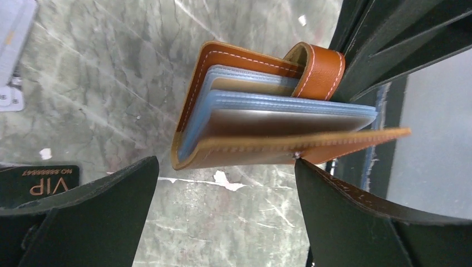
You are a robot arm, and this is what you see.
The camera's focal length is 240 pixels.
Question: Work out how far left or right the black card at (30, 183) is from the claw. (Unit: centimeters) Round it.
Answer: left 12 centimeters

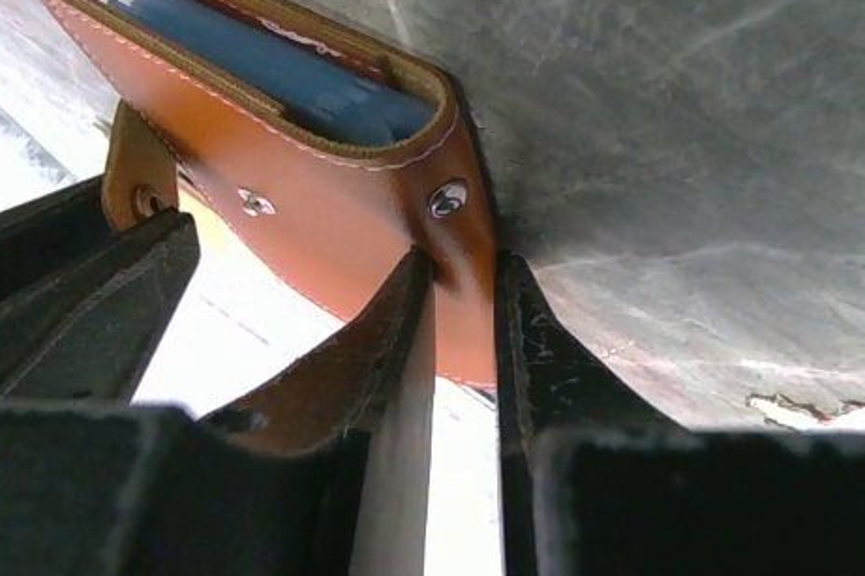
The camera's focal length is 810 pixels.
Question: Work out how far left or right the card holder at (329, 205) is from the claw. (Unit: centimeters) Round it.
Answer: left 2 centimeters

